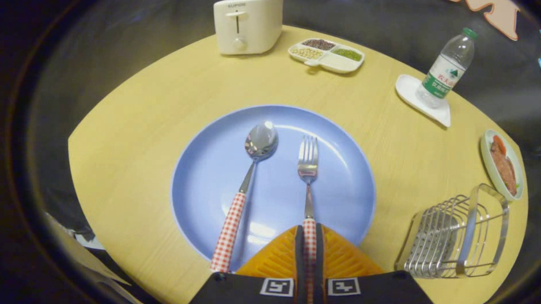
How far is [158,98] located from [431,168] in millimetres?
511

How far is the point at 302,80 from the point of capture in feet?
1.069

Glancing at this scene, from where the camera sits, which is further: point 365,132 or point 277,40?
point 277,40

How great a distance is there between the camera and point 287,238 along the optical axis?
122mm

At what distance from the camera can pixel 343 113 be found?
10.71 inches

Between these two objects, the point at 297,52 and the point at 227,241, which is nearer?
the point at 227,241

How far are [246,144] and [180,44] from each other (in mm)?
826

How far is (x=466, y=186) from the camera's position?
0.571 feet

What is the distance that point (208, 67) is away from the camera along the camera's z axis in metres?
0.377

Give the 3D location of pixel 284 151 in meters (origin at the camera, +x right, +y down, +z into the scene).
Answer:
(0.016, 0.000, 0.226)

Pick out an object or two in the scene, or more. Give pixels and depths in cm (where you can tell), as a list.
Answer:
- white toaster (246, 22): 30.4 cm
- water bottle (448, 68)
- fork (307, 169): 20.6 cm
- blue plate (337, 192): 19.0 cm
- wire cutlery holder (455, 238)
- spoon (248, 181): 19.8 cm

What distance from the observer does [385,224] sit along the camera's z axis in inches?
6.76

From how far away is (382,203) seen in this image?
7.35 inches

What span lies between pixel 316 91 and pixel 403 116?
0.166 meters

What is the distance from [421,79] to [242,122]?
478 mm

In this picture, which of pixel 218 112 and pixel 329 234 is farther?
pixel 218 112

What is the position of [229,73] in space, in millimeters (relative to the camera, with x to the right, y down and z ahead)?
(-93, -180, 352)

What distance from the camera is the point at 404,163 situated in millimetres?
214
